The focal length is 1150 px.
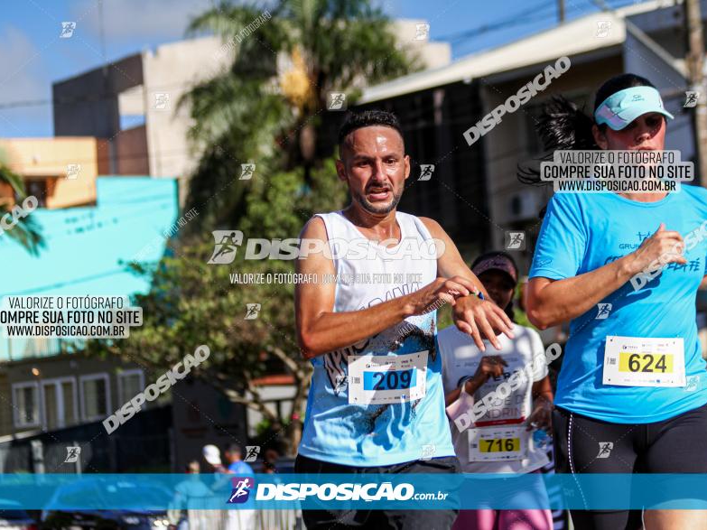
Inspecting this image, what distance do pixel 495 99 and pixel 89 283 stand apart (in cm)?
1082

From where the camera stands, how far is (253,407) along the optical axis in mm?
23956

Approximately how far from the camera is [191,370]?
23579 millimetres

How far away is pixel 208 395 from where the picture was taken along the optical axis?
28.2 meters

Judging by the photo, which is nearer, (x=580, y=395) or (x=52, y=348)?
(x=580, y=395)

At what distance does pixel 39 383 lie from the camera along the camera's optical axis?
28234mm

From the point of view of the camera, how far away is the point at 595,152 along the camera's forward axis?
421cm

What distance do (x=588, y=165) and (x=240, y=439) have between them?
2266 cm

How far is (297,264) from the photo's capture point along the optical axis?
3761mm

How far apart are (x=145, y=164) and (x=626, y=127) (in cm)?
3224

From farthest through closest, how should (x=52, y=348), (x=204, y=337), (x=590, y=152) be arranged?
(x=52, y=348) > (x=204, y=337) > (x=590, y=152)

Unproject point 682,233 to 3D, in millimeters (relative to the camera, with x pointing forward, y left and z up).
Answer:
(3803, -1085, 104)

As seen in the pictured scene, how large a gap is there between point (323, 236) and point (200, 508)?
209 inches

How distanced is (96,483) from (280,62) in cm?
2202

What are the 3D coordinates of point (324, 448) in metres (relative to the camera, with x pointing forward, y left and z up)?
(3.71, 0.09, -0.59)

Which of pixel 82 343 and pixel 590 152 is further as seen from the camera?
pixel 82 343

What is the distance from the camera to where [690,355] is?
3768 millimetres

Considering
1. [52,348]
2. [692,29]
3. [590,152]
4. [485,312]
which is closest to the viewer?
[485,312]

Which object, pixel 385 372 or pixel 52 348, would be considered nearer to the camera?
pixel 385 372

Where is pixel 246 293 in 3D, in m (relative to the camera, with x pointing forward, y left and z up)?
(22.77, 2.14, -0.57)

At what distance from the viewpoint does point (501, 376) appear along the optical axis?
219 inches

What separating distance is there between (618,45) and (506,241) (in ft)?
56.1

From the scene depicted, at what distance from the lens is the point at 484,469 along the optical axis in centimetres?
552
